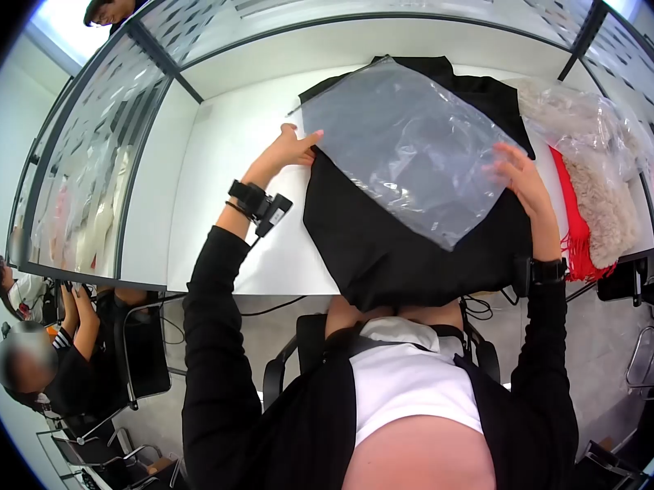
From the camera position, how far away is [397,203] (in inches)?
14.07

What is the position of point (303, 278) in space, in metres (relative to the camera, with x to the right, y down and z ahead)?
(-0.037, 0.052, 0.389)

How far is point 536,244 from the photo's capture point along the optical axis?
0.903 feet

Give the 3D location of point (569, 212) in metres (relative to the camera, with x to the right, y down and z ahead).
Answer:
(0.443, -0.059, 0.295)

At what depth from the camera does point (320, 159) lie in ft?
1.342

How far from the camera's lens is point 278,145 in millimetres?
346

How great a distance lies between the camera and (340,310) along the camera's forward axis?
23.61 inches

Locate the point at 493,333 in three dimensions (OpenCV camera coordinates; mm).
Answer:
(700, 381, 847)

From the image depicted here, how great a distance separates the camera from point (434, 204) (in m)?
0.340

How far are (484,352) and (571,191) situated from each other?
373mm

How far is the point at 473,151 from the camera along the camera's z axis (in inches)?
13.21

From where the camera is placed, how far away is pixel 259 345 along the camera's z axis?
111.0 centimetres

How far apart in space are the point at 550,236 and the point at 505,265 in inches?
3.60

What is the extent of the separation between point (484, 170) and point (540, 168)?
0.519 feet

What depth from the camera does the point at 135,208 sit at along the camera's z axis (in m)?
0.480

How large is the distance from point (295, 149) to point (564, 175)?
500 mm

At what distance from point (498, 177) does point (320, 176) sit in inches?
11.33
